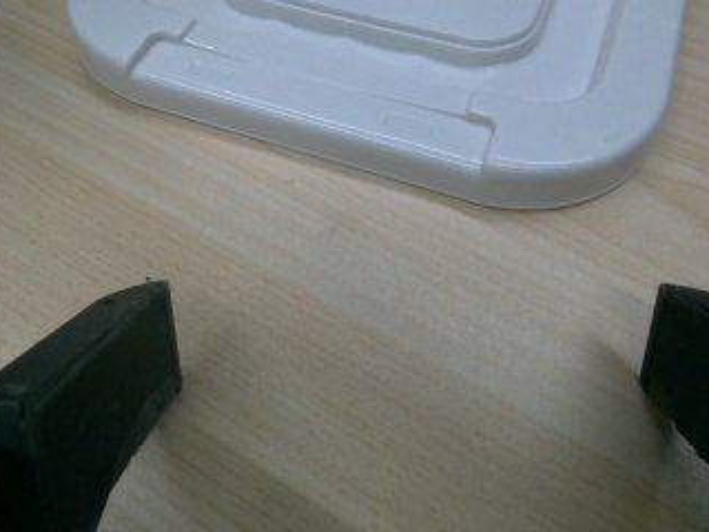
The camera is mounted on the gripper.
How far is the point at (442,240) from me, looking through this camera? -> ~11.1 cm.
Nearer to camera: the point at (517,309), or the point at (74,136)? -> The point at (517,309).
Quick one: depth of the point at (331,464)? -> ~9.0 cm.
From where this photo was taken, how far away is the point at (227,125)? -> ~12.5 cm.
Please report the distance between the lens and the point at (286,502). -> ~8.7 cm.
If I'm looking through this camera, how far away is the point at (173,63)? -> ~12.5 cm.
